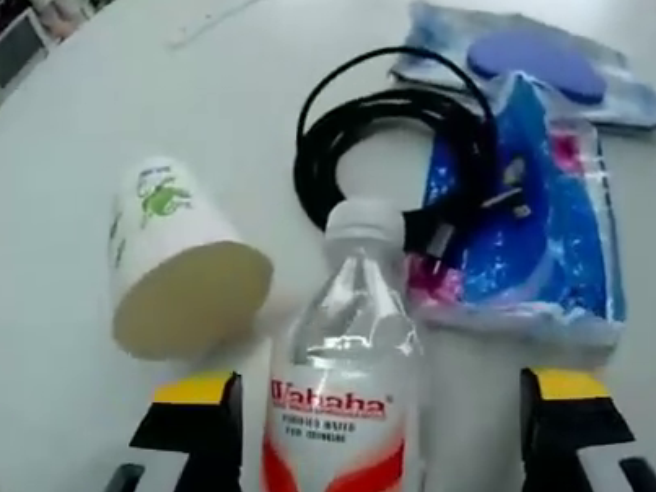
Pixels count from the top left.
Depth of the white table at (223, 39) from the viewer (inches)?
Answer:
11.7 in
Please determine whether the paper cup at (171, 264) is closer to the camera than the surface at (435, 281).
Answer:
Yep
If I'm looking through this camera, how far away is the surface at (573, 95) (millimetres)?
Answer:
177 mm
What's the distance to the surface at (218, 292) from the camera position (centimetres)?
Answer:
13.3 cm
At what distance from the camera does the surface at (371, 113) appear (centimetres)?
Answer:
19.2 cm
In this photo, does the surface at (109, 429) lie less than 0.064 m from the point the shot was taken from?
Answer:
Nope
